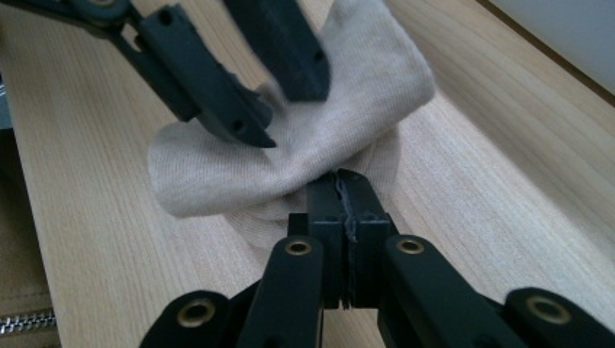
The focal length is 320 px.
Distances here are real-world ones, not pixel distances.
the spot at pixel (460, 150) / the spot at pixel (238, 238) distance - 9.2 cm
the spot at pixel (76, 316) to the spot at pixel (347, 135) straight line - 12.2 cm
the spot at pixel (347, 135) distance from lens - 7.7 cm
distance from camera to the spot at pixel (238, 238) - 12.0 cm
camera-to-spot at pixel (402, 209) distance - 11.6 cm
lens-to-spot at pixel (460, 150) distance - 12.1 cm
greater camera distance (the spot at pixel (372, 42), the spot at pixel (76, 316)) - the spot at pixel (76, 316)
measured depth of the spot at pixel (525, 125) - 12.1 cm
